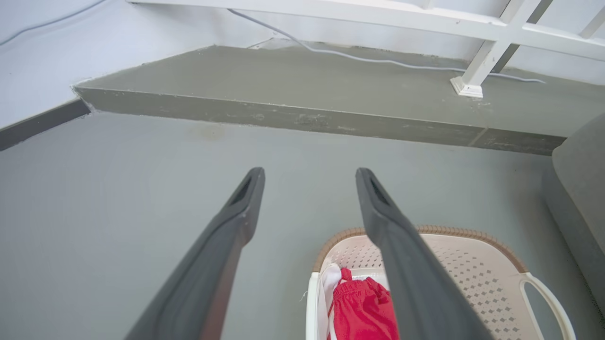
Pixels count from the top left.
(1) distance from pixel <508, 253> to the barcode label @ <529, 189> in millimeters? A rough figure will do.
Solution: not in frame
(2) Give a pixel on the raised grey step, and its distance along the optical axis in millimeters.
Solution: <283, 80>, 611 mm
